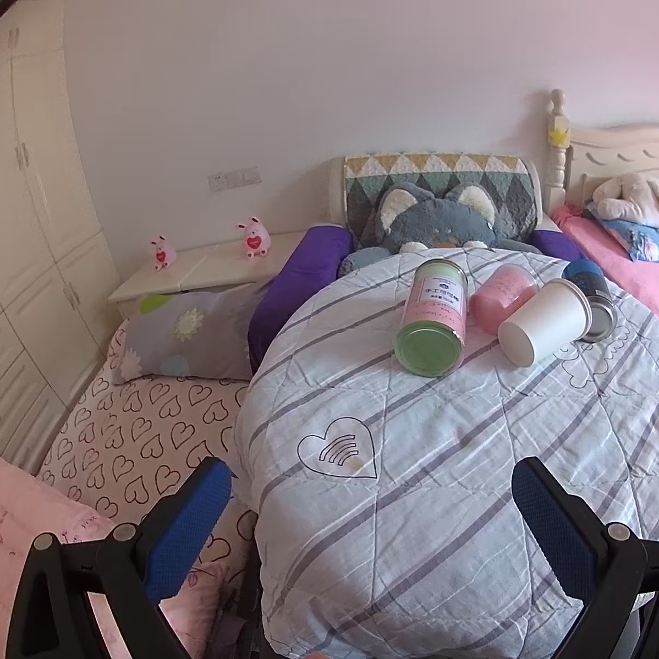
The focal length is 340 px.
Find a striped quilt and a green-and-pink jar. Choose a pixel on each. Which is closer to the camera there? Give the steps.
Striped quilt: at (396, 544), depth: about 21.0 cm
Green-and-pink jar: at (430, 341), depth: about 30.3 cm
Compare the depths: 21.0 < 30.3
Answer: striped quilt
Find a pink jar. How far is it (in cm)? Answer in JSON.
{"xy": [509, 286], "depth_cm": 34.9}
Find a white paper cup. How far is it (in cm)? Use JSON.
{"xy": [555, 316], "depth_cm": 30.4}
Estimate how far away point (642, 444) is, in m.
0.231
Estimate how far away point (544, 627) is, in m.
0.150
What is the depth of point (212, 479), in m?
0.095
